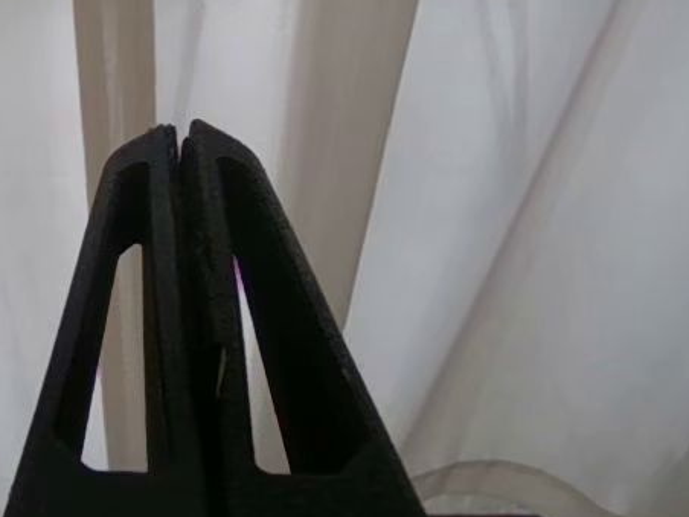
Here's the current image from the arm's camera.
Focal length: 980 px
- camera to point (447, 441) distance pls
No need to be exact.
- Its depth is about 915 mm.
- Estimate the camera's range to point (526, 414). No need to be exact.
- Approximately 893 mm.
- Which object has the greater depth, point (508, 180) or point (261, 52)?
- Probably point (508, 180).
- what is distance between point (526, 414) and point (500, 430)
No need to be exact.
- Looks like 30 mm.
